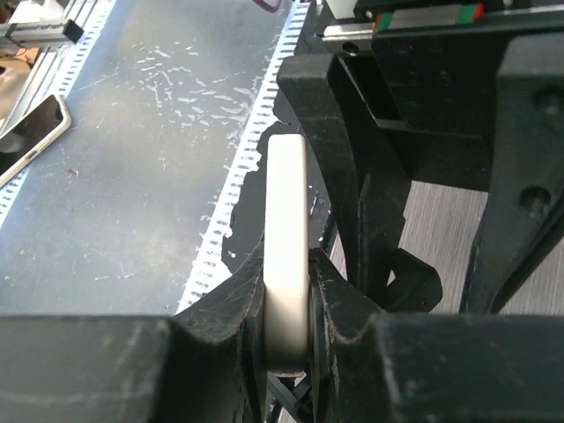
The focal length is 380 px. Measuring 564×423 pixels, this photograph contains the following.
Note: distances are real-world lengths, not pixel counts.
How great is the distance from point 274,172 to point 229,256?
0.283m

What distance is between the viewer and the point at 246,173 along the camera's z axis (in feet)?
1.369

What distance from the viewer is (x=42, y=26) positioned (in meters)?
0.646

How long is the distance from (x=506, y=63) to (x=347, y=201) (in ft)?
0.244

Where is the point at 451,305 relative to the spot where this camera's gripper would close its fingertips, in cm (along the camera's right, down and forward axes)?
(13.4, 5.8, 15.1)

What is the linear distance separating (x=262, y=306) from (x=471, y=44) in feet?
0.289

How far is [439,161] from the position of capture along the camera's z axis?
0.515 ft

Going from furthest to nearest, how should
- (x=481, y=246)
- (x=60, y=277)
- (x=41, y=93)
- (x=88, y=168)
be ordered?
1. (x=41, y=93)
2. (x=88, y=168)
3. (x=60, y=277)
4. (x=481, y=246)

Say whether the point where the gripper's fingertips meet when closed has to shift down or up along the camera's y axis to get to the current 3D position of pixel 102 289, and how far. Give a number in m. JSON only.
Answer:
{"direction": "down", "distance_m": 0.071}

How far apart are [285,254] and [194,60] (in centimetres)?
47.5

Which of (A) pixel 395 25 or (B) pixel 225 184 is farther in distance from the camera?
(B) pixel 225 184

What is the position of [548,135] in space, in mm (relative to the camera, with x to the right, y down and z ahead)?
(66, -19, 91)

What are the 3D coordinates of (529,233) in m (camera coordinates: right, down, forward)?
(0.074, 0.007, 0.110)

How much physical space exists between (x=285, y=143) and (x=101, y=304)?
39.0 cm

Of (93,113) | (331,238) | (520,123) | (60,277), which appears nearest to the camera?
(520,123)

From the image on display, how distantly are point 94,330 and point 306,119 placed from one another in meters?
0.113

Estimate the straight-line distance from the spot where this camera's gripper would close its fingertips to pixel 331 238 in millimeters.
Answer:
216

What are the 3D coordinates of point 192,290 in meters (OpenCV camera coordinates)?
(-0.091, 0.081, 0.394)

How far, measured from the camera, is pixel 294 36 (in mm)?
458

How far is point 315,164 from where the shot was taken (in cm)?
39.0

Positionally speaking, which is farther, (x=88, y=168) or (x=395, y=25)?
(x=88, y=168)

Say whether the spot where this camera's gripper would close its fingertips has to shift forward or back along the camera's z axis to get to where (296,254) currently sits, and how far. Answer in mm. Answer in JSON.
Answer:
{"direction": "back", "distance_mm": 45}

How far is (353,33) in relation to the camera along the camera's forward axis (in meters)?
0.123

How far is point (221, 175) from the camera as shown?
429 millimetres

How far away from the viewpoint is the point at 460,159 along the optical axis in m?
0.149

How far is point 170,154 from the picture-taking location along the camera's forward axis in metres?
0.469

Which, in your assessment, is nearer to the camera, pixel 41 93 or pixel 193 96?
pixel 193 96
